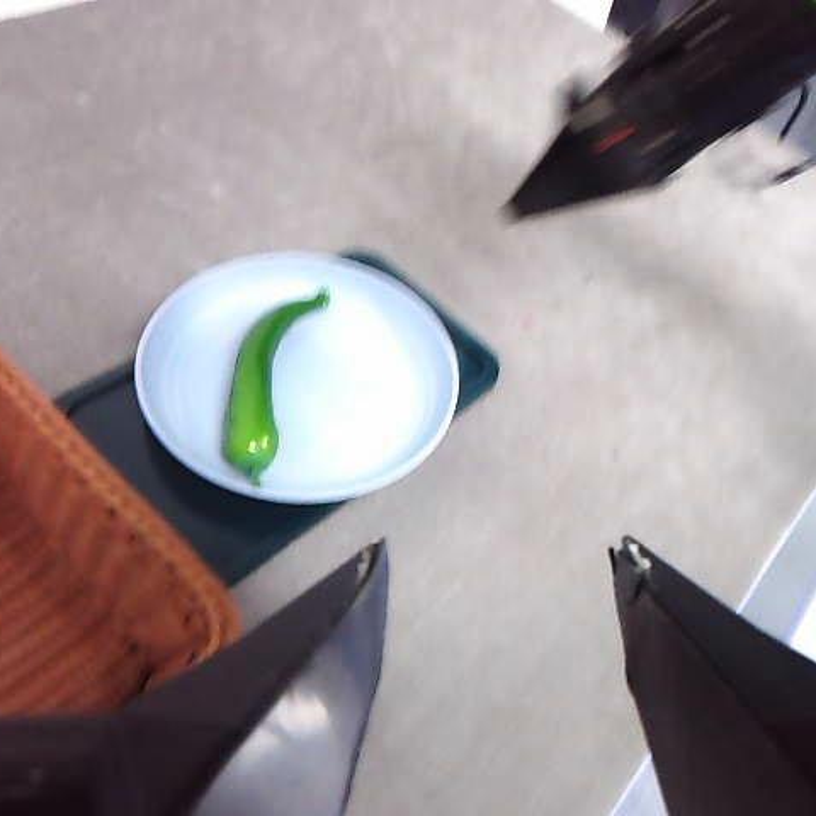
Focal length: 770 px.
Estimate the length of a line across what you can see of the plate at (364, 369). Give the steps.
Actual size ≈ 20.5 cm
Edges: (135, 377), (458, 377)
Apparent size = 458 - 135 = 323 px
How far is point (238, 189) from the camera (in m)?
0.638
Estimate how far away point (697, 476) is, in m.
0.570
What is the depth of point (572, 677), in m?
0.456
